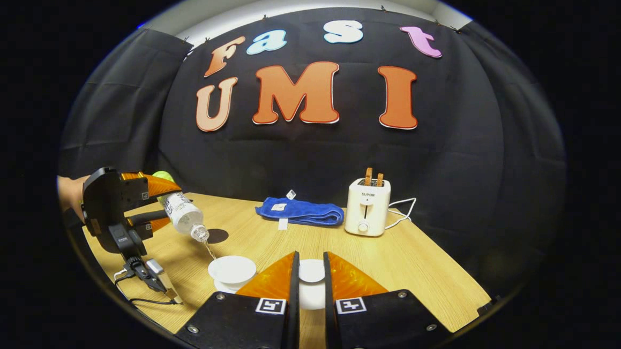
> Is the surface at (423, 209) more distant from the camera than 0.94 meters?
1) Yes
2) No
2
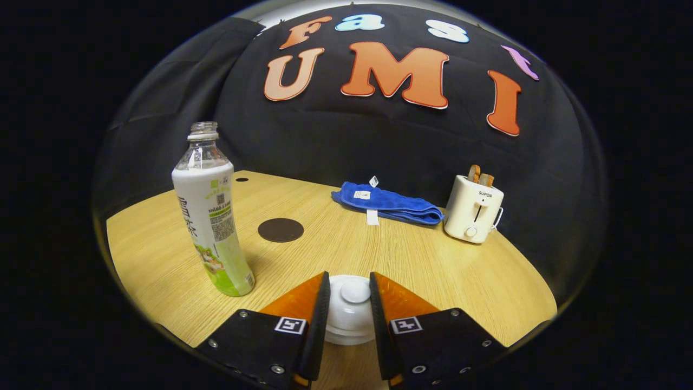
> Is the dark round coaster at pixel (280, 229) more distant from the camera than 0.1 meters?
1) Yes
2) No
1
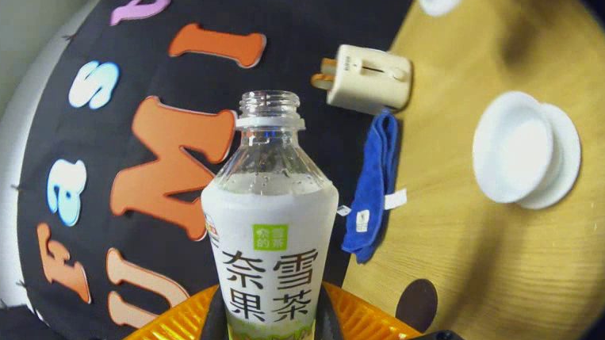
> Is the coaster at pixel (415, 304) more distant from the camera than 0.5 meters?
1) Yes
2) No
2
